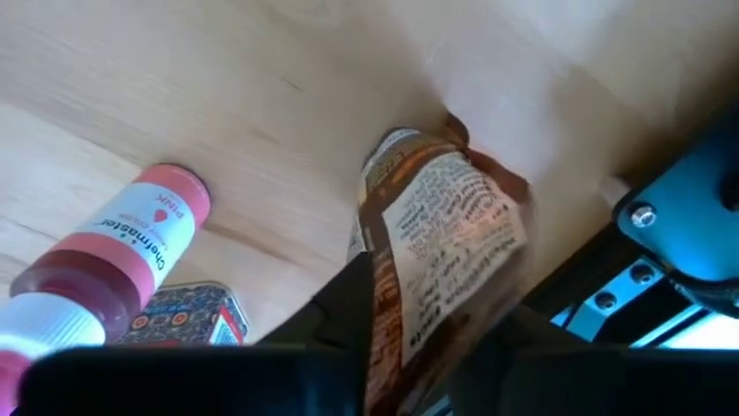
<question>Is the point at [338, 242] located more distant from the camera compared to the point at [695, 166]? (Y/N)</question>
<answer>Y</answer>
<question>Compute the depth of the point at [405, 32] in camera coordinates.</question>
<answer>14.4 cm</answer>
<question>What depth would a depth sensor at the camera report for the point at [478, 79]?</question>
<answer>15.2 cm</answer>
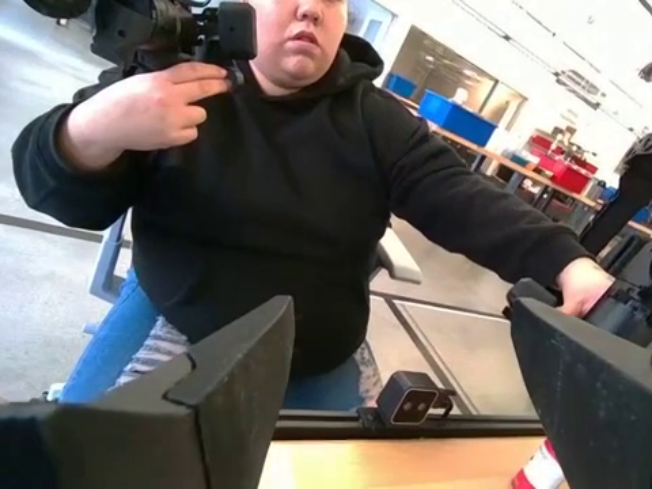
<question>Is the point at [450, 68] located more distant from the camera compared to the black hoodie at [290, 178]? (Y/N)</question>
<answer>Y</answer>
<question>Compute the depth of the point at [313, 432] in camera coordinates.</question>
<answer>39.2 cm</answer>
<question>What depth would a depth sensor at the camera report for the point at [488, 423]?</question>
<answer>50.7 cm</answer>
